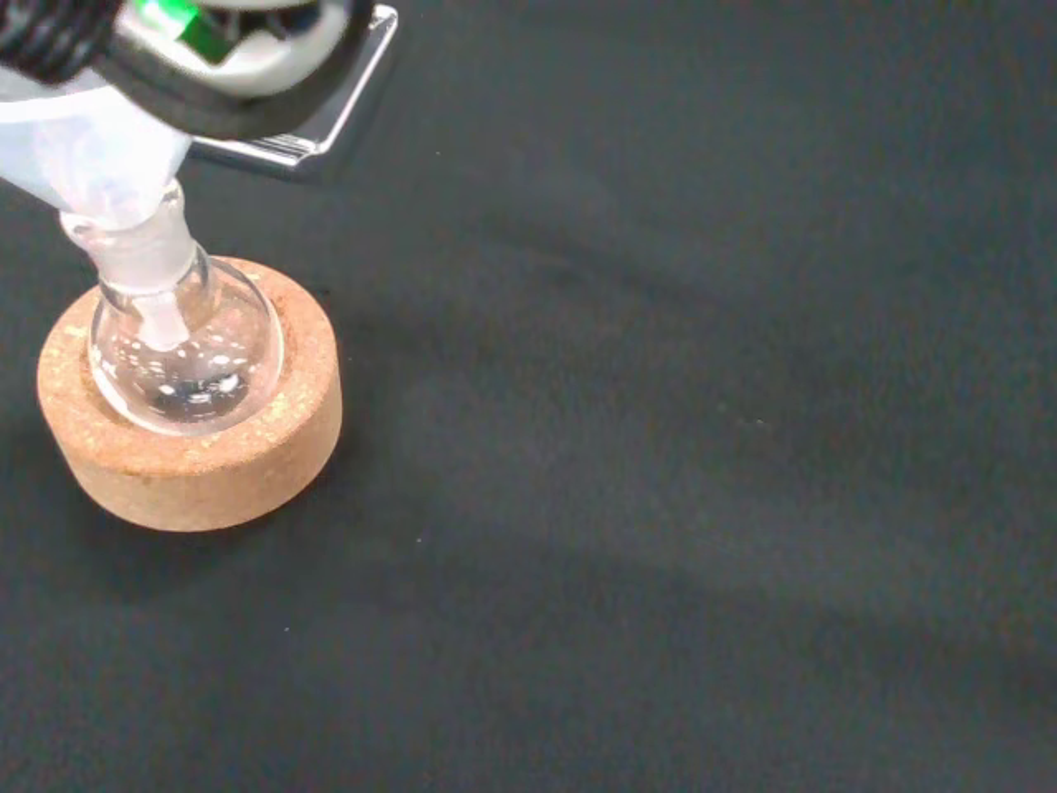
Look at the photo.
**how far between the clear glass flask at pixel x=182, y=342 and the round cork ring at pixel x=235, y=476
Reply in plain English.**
It's about 38 mm.

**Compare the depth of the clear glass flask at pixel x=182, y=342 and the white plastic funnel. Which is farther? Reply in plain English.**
That would be the clear glass flask.

